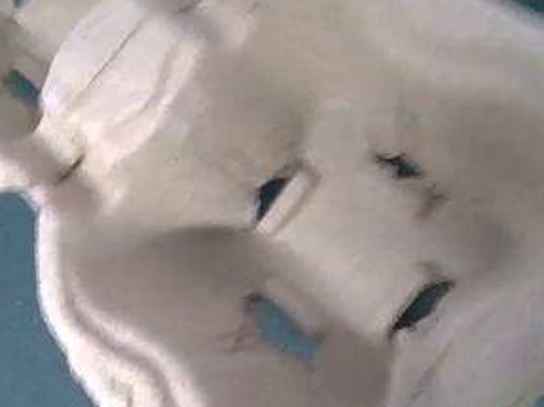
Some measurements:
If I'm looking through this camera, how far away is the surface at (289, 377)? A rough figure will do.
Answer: 14 centimetres
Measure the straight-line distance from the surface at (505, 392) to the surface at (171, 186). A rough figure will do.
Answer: 7 centimetres
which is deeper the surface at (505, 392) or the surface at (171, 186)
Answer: The surface at (171, 186)
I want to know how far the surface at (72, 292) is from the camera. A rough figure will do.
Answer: 14 centimetres
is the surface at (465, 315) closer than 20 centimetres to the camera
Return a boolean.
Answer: True
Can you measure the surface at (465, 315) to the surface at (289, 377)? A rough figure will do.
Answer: 4 centimetres
